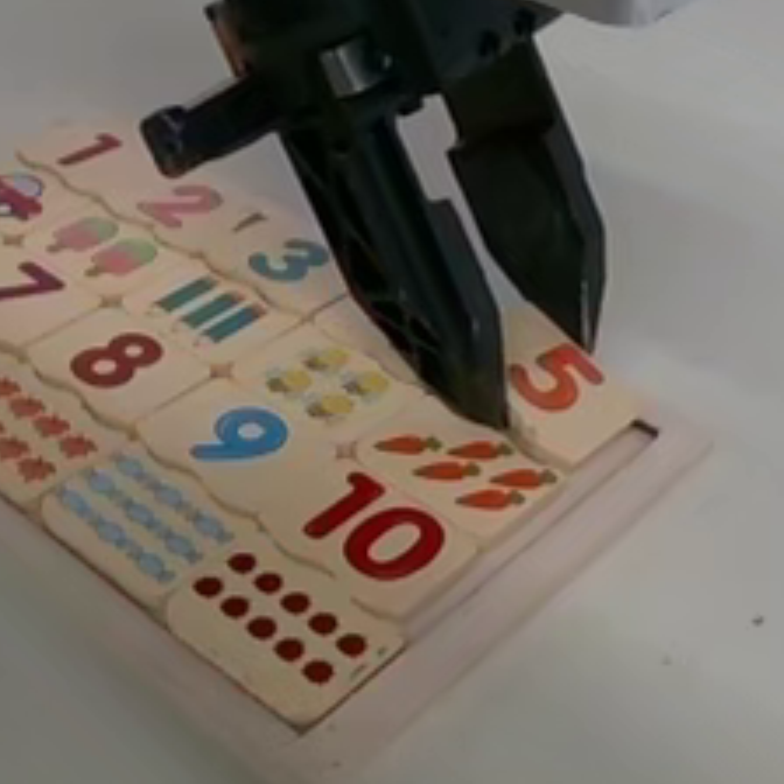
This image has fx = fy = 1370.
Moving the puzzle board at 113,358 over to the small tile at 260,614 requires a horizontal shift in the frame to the right.
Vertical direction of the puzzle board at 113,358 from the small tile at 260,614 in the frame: up
